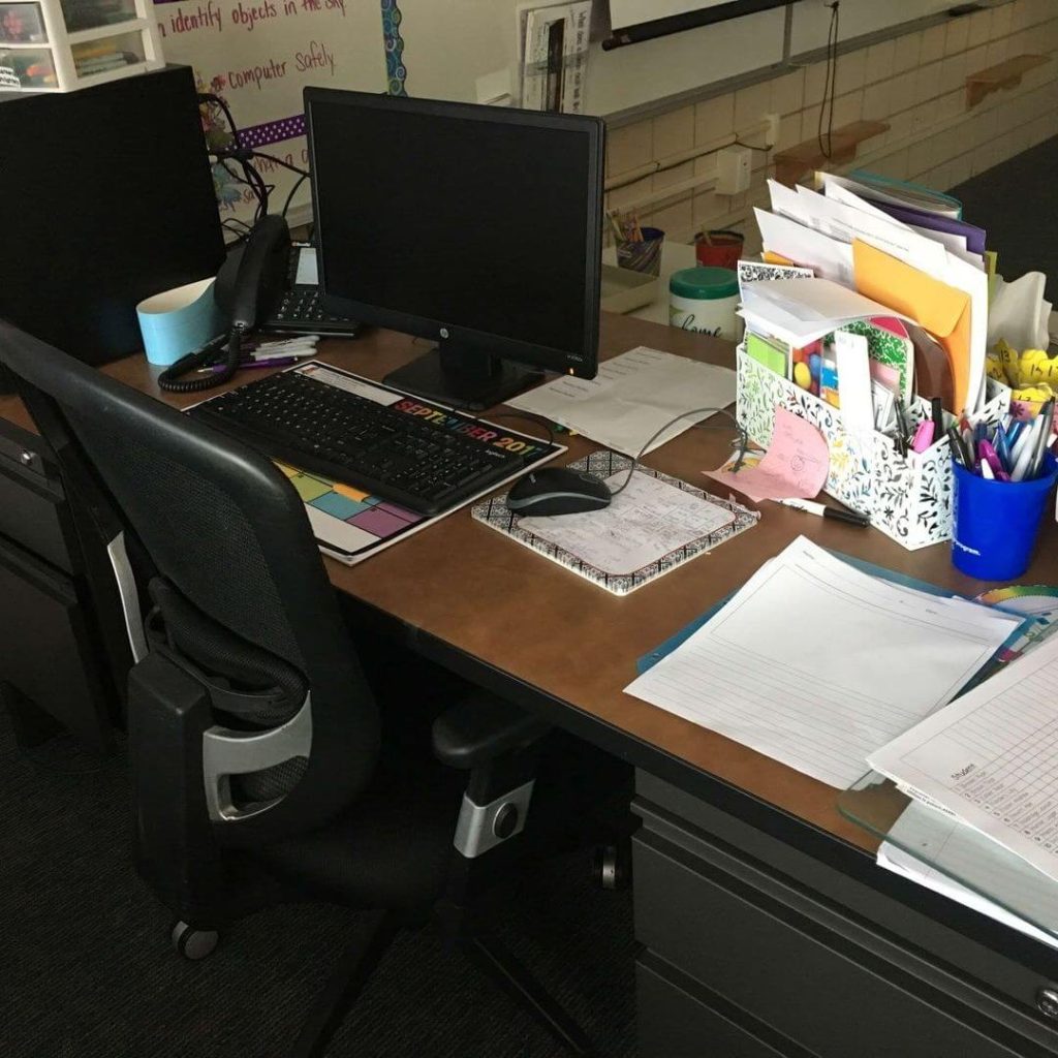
The estimated depth of the computer monitor at pixel x=460, y=234 from the camera is 6.3 feet.
The distance separating the computer monitor at pixel x=460, y=234 and the phone handset at pixel x=238, y=303 is roughly 1.2 feet.
The depth of the phone handset at pixel x=238, y=303 exceeds that of pixel x=873, y=528 by 1.5 feet.
Out of pixel x=821, y=764 and the black keyboard, the one further from the camera is the black keyboard.
In camera coordinates, pixel x=342, y=296 has a depth of 6.8 feet.
As the crow flies, pixel x=821, y=764 to the black keyboard at pixel x=370, y=437 is 2.2 feet.
